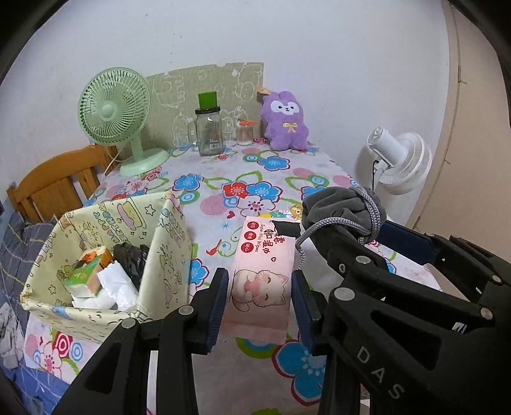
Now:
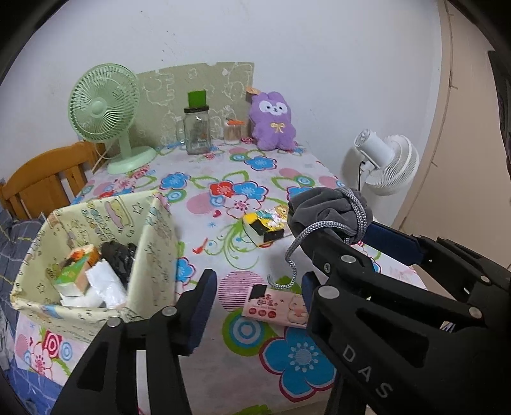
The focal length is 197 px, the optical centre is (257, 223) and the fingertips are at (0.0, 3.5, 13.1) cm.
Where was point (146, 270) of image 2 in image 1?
[158, 272]
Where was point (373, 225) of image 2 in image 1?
[387, 224]
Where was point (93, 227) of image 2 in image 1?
[105, 229]
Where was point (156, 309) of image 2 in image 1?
[169, 310]
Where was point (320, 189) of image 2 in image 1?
[334, 189]
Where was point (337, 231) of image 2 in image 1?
[351, 231]
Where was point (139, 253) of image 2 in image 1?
[152, 255]
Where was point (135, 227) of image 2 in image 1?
[147, 229]
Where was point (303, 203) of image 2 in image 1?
[317, 203]
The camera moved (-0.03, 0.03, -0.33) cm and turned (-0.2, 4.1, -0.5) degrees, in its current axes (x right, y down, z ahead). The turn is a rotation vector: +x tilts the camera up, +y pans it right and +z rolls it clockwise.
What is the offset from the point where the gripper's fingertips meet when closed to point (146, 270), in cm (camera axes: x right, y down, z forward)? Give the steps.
Same point in image 1: (158, 272)
Lens distortion: too large to triangulate
Depth by eye ≈ 13.5 cm
Right of the camera ≈ -8.8 cm
Down from the camera ≈ 3.7 cm
Offset = (right, down, depth) − fingertips = (-8.8, 3.7, 13.5) − (0.0, 3.5, 13.1) = (-8.8, 0.2, 0.4) cm
Between the fingers? no
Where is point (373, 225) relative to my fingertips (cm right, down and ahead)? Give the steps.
Same point in image 1: (387, 224)
Lens distortion: too large to triangulate
Depth by eye ≈ 12.6 cm
Right of the camera ≈ 8.5 cm
Down from the camera ≈ 0.2 cm
Offset = (right, down, depth) − fingertips = (8.5, 0.2, 12.6) − (0.0, 3.5, 13.1) = (8.5, -3.3, -0.5) cm
Between the fingers? no
